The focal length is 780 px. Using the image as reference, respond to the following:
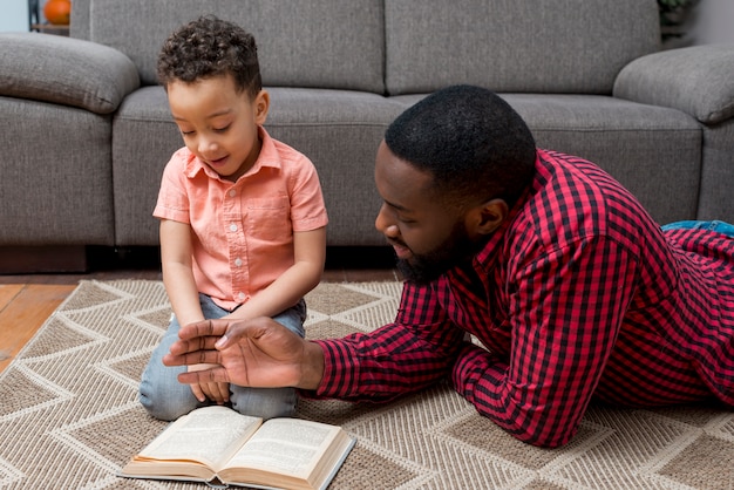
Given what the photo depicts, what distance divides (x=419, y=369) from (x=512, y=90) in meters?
1.44

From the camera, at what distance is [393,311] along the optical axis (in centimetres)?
175

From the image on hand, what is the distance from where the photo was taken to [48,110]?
1.89m

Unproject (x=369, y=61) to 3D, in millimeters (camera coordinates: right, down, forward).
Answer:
(9, -579, 2457)

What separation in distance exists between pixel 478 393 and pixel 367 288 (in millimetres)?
706

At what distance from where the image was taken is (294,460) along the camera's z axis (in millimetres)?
1012

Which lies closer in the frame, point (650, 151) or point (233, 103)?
point (233, 103)

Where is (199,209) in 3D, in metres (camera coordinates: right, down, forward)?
(-0.28, -0.06, 1.30)

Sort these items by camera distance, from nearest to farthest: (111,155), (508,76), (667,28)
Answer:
(111,155)
(508,76)
(667,28)

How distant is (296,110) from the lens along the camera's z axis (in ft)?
6.45

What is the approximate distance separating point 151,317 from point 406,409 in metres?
0.67

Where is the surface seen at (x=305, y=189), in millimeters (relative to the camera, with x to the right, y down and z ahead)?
(-104, -94, 1314)

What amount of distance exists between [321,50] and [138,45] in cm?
56

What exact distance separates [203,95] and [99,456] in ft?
1.78

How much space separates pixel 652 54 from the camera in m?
2.51

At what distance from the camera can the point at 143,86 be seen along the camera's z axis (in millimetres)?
2363

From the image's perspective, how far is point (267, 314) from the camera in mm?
1257

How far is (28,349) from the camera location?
146 cm

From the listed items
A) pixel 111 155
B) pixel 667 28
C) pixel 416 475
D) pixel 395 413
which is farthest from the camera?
pixel 667 28

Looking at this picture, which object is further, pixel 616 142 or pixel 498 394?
pixel 616 142

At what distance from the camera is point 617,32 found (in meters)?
2.57

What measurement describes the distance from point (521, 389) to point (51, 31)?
4.20m

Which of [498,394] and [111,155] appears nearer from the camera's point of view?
[498,394]
